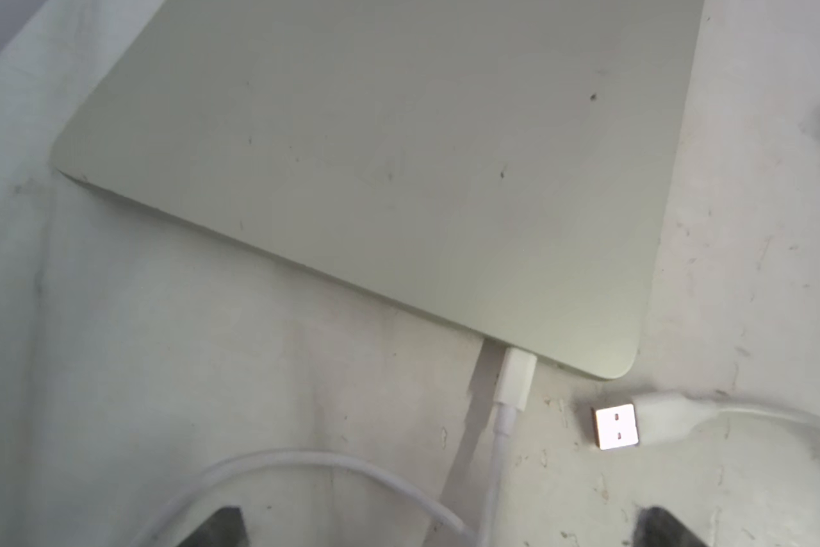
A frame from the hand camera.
> Is the white connector seen at x=518, y=376 positioned less than 5.3 in from the arm's fingertips?
Options: No | Yes
Yes
> What distance separates the loose USB plug seen at x=617, y=435 from the camera?
Options: 9.6 in | 16.8 in | 29.4 in | 5.5 in
5.5 in
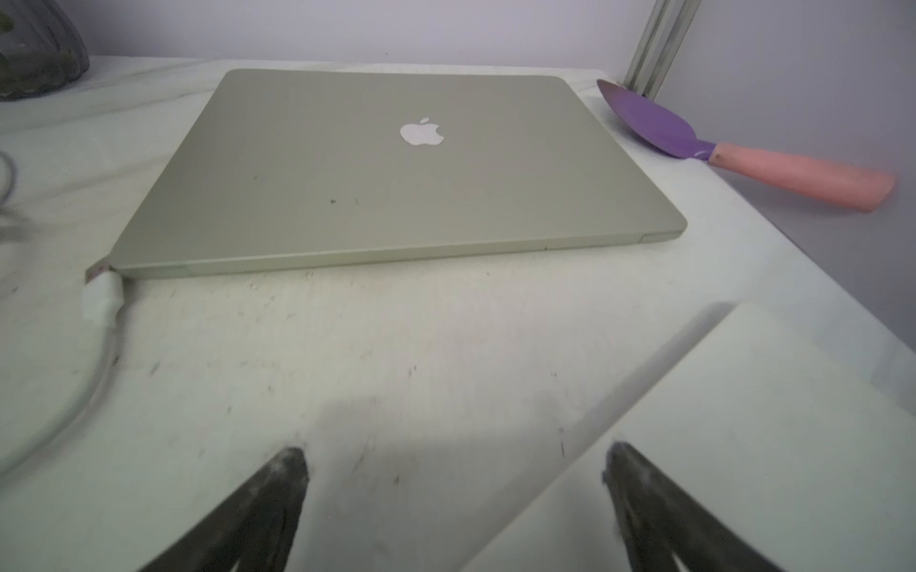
> Is the closed silver laptop seen at x=396, y=188 positioned less than 14 in from the arm's fingertips?
Options: Yes | No
Yes
